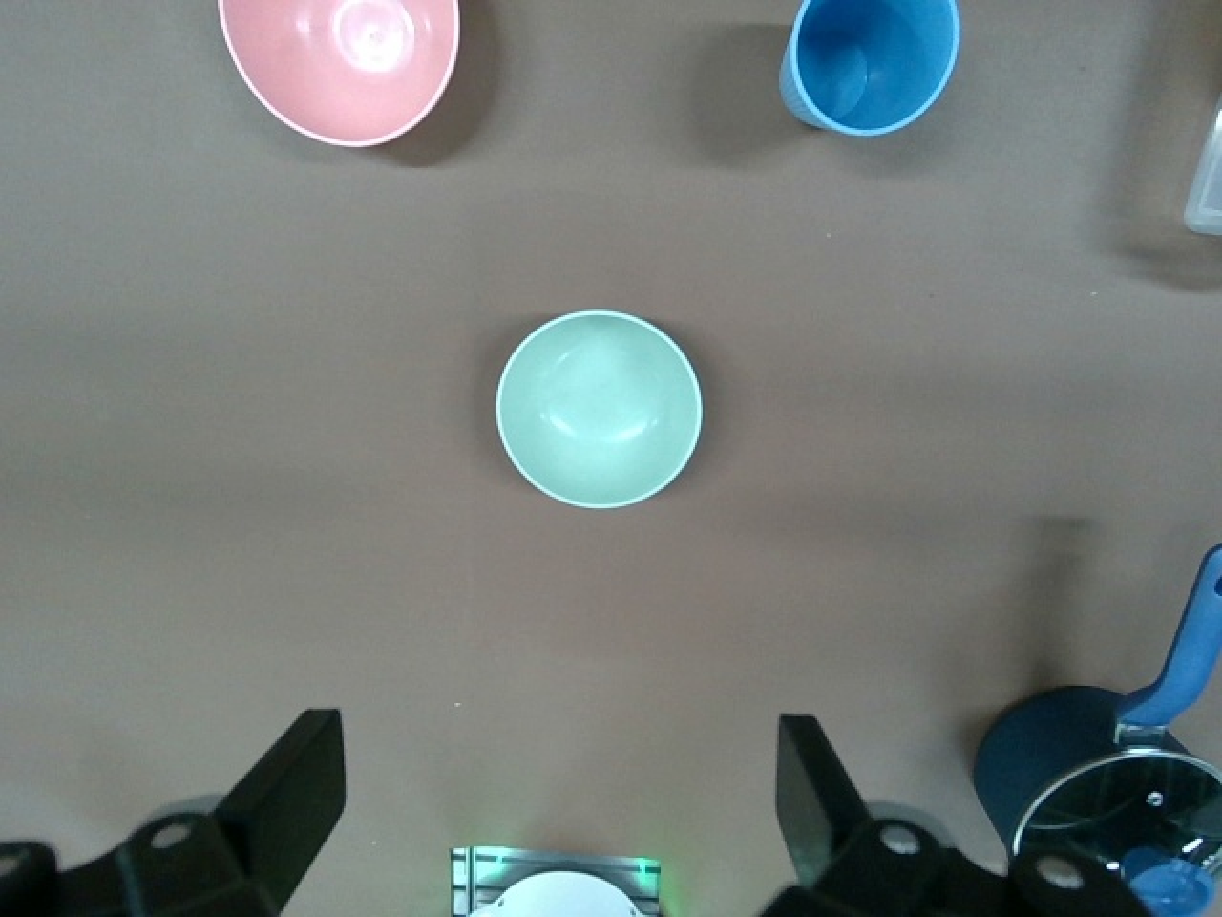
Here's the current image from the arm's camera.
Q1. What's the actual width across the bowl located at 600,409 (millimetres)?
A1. 138 millimetres

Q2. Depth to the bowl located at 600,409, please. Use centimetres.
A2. 53.3 centimetres

